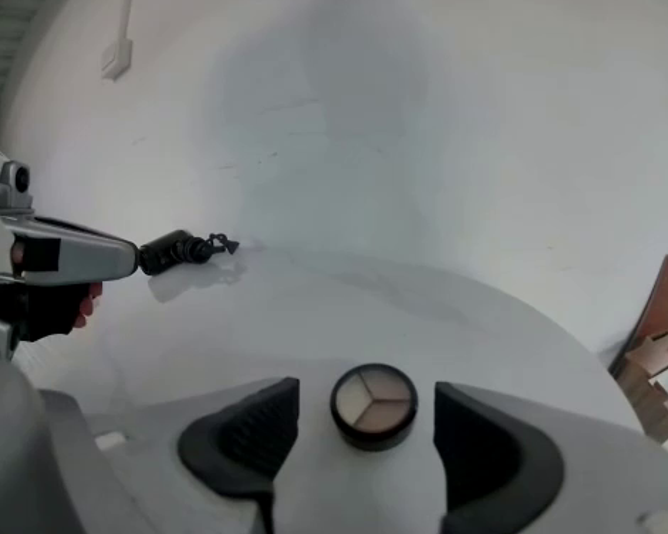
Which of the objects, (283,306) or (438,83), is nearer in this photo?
(283,306)

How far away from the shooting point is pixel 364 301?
22.9cm

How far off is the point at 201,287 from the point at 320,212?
9.81 inches

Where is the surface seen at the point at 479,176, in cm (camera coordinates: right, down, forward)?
(26.3, -17.2, 32.6)

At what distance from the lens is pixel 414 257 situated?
0.411m

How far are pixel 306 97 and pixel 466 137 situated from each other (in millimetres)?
293

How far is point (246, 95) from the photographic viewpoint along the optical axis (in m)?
0.344

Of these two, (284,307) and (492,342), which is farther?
(284,307)

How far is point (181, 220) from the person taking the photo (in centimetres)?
47.9

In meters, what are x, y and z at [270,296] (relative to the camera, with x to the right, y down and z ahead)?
(-0.081, 0.037, 0.271)

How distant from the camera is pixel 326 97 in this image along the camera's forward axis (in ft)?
1.070

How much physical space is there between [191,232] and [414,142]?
0.526 meters

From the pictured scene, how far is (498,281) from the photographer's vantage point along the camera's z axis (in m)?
0.395

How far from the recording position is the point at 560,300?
0.373 m

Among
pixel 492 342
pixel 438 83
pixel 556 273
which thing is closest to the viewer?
pixel 492 342

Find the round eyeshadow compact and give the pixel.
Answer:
(374,405)

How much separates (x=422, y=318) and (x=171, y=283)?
1.413 ft

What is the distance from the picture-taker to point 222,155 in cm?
40.0
